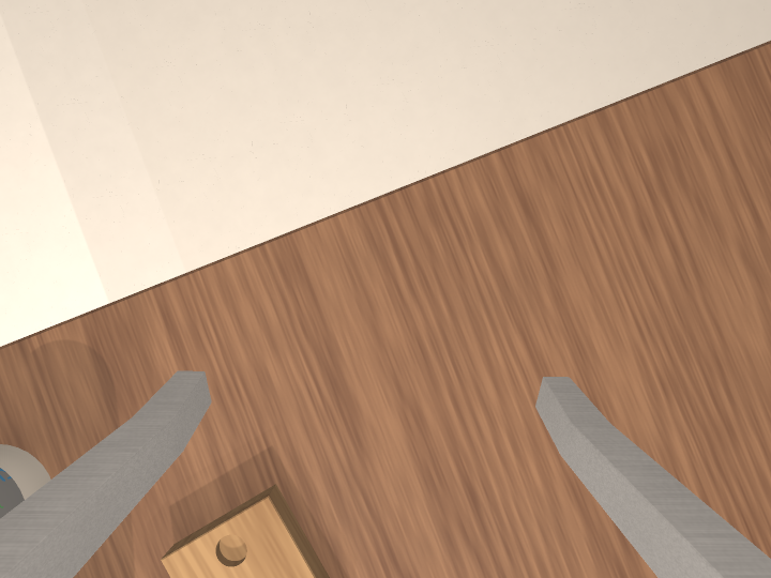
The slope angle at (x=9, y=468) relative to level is 89°.
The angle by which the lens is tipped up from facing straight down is 1°.
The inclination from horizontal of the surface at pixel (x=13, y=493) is 90°.
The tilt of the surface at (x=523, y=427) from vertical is 90°.
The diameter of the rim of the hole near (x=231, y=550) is 1.5 centimeters.
